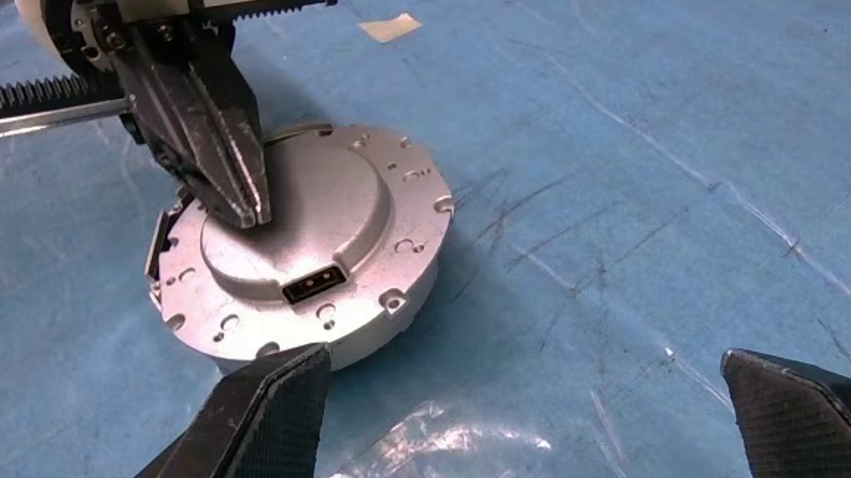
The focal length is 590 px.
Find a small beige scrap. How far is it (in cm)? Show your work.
Location: (385, 31)
Endpoints: (368, 33), (419, 22)
Size in pixels = √((419 - 368)² + (33 - 22)²) = 52 px
True size ≈ 2.7 cm
Depth = focal length × true size / size in pixels = 590 × 2.7 / 52 = 30.6 cm
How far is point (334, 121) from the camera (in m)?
0.254
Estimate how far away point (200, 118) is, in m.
0.155
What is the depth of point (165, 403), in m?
0.185
